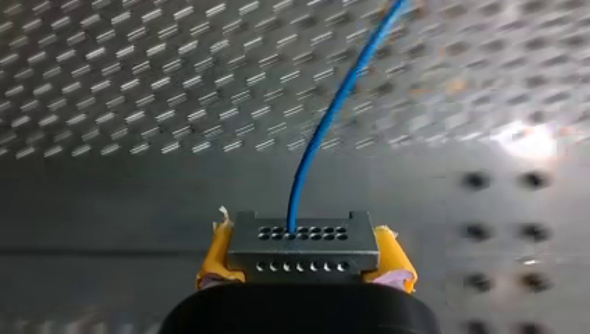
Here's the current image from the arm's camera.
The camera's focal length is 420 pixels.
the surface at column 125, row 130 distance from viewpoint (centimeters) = 26.2
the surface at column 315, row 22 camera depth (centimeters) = 23.7
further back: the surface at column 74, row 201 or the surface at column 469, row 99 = surface at column 74, row 201
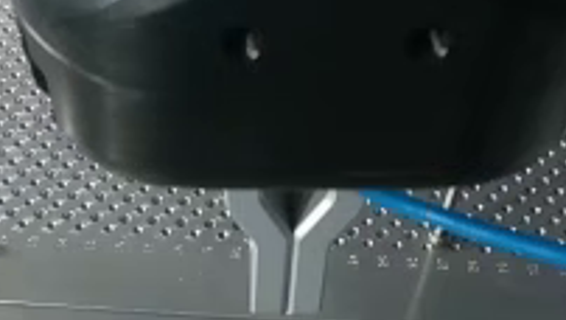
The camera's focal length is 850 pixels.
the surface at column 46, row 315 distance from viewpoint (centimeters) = 52.5
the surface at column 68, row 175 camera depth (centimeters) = 61.7
